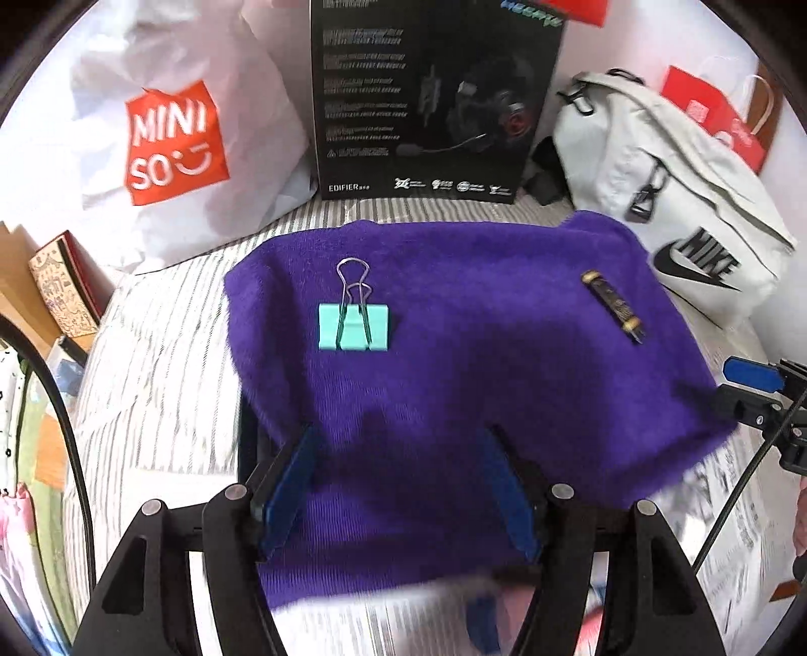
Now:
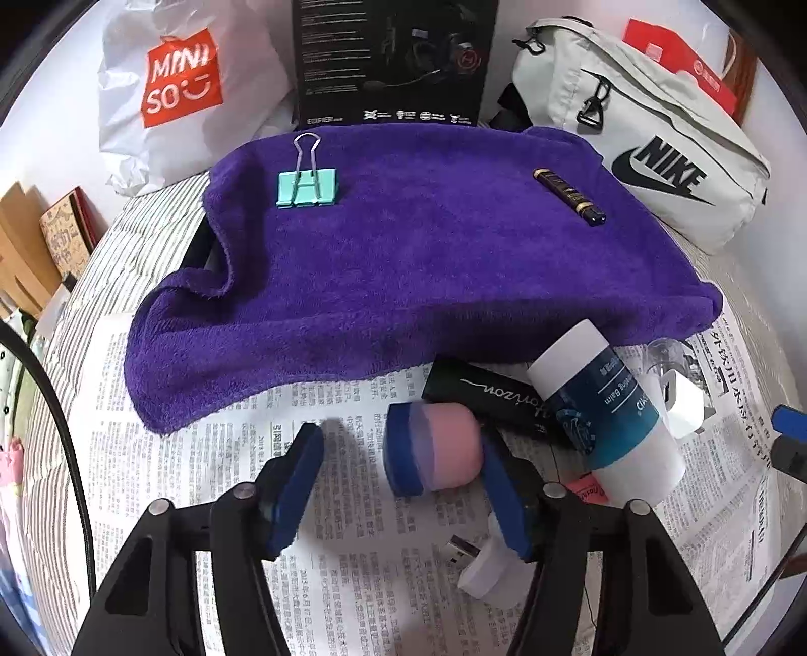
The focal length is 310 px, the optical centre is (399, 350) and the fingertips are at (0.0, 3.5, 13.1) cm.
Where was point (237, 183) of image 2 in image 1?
[267, 323]
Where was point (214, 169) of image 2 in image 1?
[227, 271]
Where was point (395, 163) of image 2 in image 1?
[446, 278]
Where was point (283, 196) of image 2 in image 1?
[326, 336]
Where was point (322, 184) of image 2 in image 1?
[372, 324]
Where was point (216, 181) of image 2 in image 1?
[240, 319]
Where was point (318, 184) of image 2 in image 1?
[367, 324]
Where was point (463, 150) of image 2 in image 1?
[516, 254]
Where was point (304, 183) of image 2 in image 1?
[351, 322]
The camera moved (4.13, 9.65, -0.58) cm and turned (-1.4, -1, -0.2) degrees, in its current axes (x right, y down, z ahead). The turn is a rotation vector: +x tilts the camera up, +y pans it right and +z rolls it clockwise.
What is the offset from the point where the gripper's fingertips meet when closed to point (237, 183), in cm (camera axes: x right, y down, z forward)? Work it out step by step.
Same point in image 1: (267, 323)
Lens distortion: too large to triangulate
Estimated depth ≈ 17.0 cm
Right of the camera ≈ -11.2 cm
Down from the camera ≈ -11.5 cm
From the fingertips = (right, down, depth) - fingertips = (-11.2, -11.5, 17.0) - (0.0, 3.5, 13.1) = (-11.2, -15.0, 3.9) cm
Would the fingertips close on that exact spot? no
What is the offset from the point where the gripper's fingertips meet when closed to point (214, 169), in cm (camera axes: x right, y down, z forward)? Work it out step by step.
Same point in image 1: (227, 271)
Lens distortion: too large to triangulate
Estimated depth ≈ 18.7 cm
Right of the camera ≈ -15.1 cm
Down from the camera ≈ -14.8 cm
From the fingertips = (right, down, depth) - fingertips = (-15.1, -14.8, 18.7) - (0.0, 3.5, 13.1) = (-15.1, -18.3, 5.6) cm
Would the fingertips close on that exact spot? no
